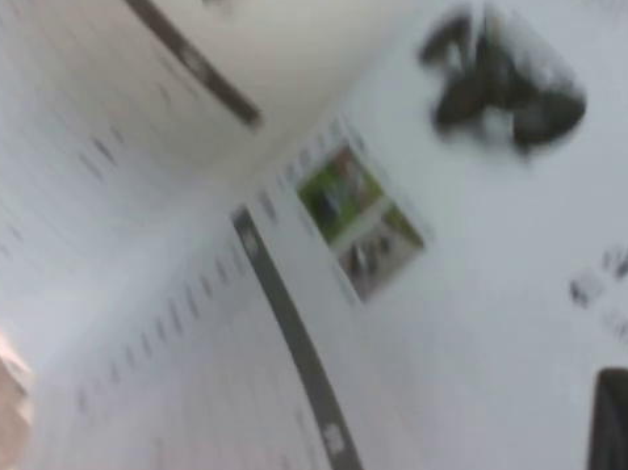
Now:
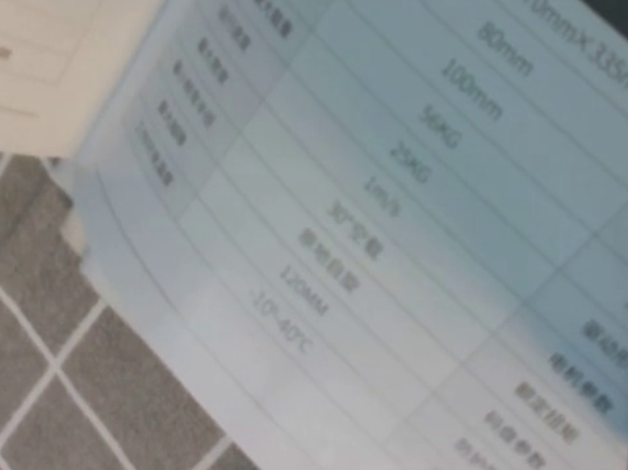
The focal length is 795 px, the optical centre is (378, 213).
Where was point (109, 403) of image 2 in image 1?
out of view
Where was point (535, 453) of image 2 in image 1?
out of view
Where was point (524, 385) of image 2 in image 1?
out of view
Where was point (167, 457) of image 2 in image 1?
out of view
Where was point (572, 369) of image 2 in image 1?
out of view
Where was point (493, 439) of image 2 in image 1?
out of view
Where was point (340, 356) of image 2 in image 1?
out of view
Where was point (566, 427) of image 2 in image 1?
out of view
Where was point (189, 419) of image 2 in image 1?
out of view
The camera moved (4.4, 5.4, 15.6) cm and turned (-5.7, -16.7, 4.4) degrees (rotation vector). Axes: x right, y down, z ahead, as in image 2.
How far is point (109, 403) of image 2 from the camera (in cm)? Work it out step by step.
Same point in image 1: out of view, so can't triangulate
Depth ≈ 20.7 cm
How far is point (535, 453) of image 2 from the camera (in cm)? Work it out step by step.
Same point in image 1: out of view, so can't triangulate
Depth ≈ 13.4 cm
